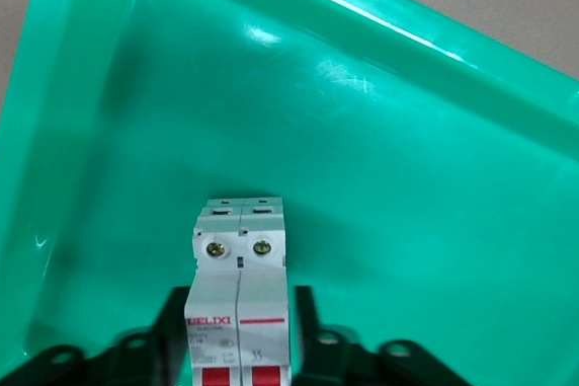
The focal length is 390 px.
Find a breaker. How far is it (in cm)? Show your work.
Pixel: (237, 314)
Endpoints: (186, 304), (287, 299)
Size in pixels = √((287 − 186)² + (304 − 299)²) = 101 px
Real size ≈ 3.5 cm
Distance = focal length × real size ÷ size in pixels = 390 × 3.5 ÷ 101 = 13.5 cm
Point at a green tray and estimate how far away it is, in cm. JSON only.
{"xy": [200, 60], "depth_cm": 17.3}
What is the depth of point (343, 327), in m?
0.210
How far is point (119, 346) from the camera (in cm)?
11.3
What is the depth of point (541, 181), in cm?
18.5
